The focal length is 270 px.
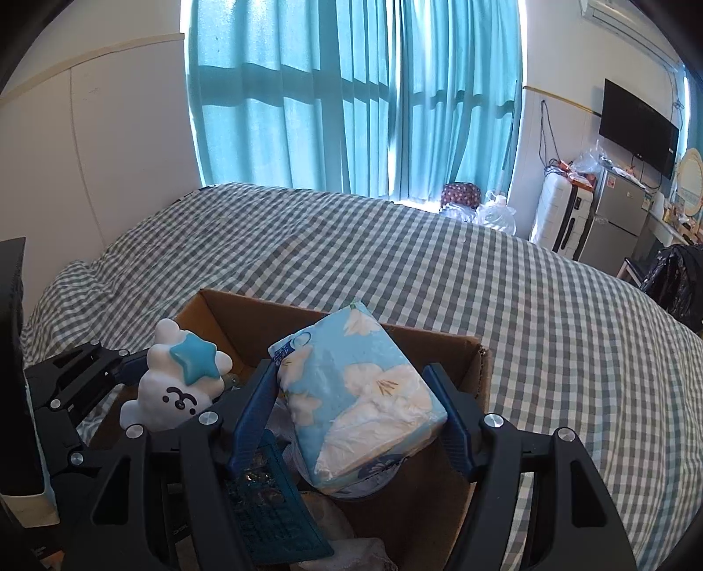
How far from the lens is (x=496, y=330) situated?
0.26 meters

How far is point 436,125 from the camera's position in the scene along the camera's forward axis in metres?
1.63

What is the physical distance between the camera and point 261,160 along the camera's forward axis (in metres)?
0.89

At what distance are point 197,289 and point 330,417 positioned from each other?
0.32m

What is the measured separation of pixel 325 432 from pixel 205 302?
16.8 centimetres

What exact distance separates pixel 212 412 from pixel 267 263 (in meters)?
0.29

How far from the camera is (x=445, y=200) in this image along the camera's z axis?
1814 millimetres

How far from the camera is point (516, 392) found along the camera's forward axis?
0.682ft

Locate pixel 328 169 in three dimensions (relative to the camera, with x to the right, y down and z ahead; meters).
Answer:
(-0.111, -0.607, 1.209)

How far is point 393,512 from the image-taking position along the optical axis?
14.7cm

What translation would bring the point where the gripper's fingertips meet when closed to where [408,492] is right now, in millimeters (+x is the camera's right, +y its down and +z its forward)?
(41, 107, 26)

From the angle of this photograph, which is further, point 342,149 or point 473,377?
point 342,149

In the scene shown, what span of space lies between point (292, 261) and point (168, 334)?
24.6cm

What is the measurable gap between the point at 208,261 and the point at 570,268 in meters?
0.55

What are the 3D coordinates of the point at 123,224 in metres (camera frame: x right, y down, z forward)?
(-0.546, -0.169, 0.459)

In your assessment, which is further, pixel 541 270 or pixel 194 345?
pixel 541 270

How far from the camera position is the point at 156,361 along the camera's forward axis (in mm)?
104

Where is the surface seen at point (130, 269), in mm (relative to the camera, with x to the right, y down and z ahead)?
(-406, -47, 375)

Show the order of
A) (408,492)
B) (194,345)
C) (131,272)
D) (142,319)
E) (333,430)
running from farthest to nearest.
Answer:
(131,272) > (142,319) > (408,492) > (194,345) > (333,430)

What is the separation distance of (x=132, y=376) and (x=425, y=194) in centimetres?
220.1

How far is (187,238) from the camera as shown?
431 mm

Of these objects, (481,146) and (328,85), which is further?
(481,146)

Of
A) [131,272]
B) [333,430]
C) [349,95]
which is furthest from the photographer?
[349,95]

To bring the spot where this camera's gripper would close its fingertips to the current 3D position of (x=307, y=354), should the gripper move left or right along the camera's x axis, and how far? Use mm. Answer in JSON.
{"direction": "left", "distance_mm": 18}

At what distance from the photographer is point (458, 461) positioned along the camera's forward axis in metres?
0.07

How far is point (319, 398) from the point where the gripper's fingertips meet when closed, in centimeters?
4.1

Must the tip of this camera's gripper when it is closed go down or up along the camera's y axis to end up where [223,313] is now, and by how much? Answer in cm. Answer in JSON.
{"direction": "up", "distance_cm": 2.1}
